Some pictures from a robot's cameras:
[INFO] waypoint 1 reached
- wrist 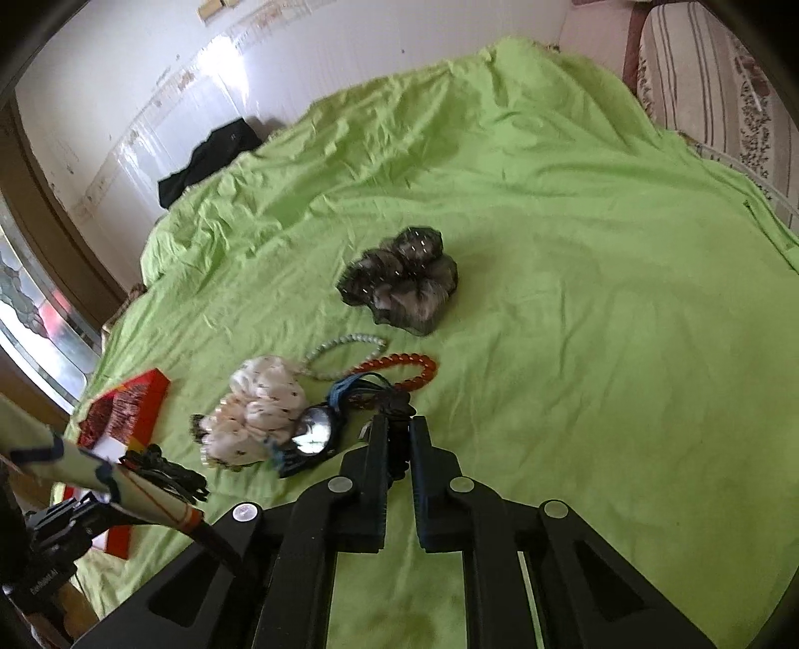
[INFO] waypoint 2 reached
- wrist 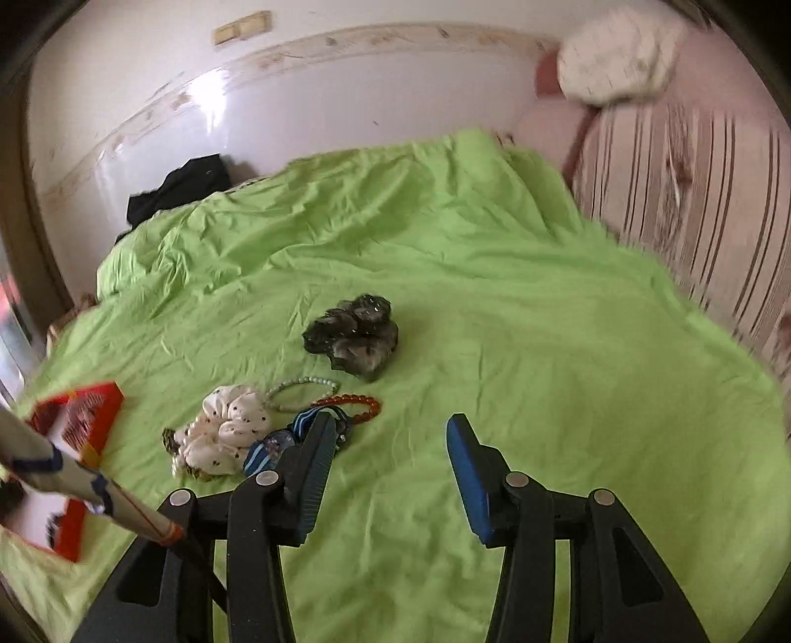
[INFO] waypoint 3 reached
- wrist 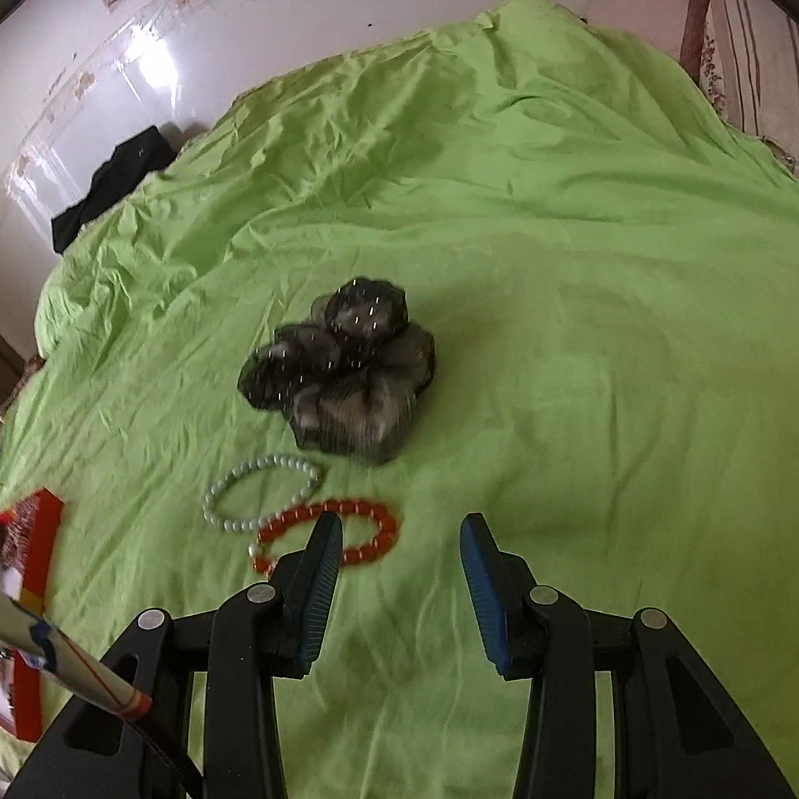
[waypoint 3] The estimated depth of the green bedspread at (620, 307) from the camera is 16.7 centimeters.
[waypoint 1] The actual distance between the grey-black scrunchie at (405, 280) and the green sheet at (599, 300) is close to 14.6 centimeters.
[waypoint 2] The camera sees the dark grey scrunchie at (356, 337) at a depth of 29.0 centimeters.
